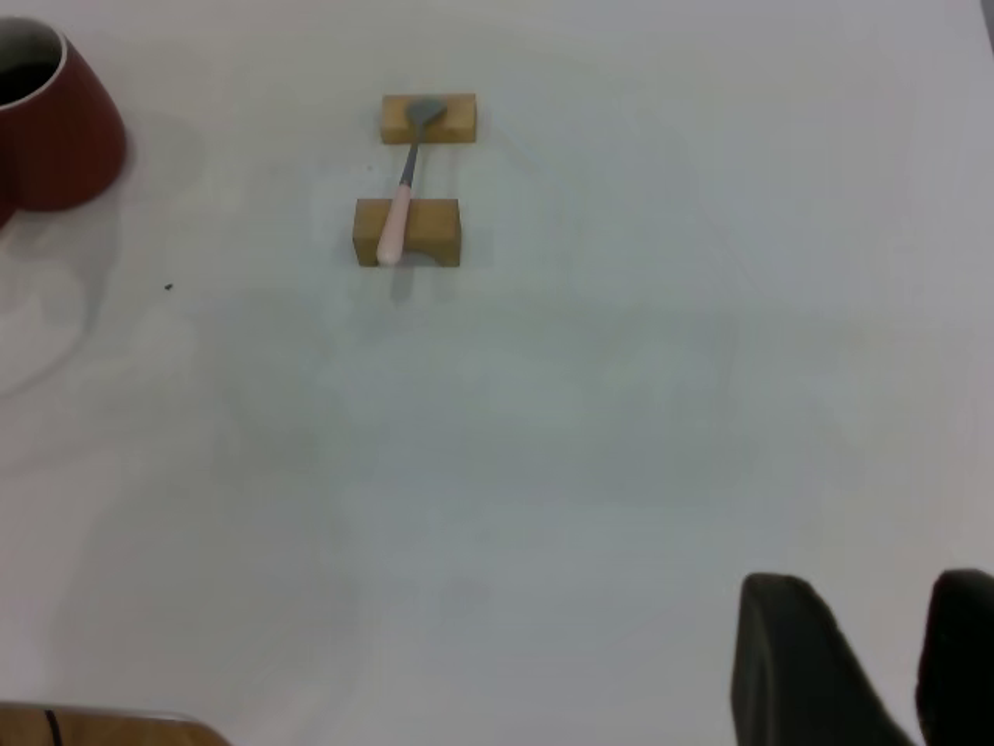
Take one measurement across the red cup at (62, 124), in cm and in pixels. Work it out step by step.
Actual size ~ 10.6 cm
Opposite edges: (62, 34), (62, 209)
Apparent size = 209 - 34 = 175 px
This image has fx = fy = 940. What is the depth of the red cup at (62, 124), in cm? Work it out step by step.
Depth = focal length * actual size / apparent size = 940 * 10.6 / 175 = 56.9 cm
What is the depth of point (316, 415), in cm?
52.1
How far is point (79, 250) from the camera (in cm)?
58.0
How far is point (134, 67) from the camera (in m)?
0.653
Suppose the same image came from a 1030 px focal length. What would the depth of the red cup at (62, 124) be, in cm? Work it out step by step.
Depth = focal length * actual size / apparent size = 1030 * 10.6 / 175 = 62.4 cm
